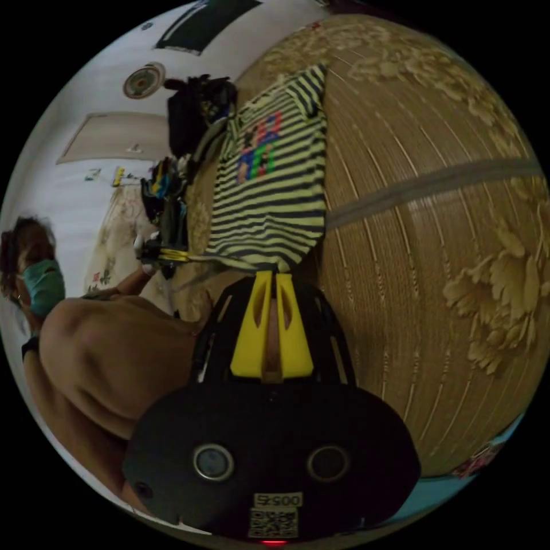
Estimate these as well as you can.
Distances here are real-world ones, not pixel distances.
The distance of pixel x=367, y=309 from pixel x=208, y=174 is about 1065 mm.
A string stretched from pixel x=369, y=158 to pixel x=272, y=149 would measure 333 mm.
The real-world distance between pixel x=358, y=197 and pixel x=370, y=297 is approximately 220 mm.
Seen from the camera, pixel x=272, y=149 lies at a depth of 444 mm.
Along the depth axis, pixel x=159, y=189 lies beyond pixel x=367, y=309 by 719 mm.
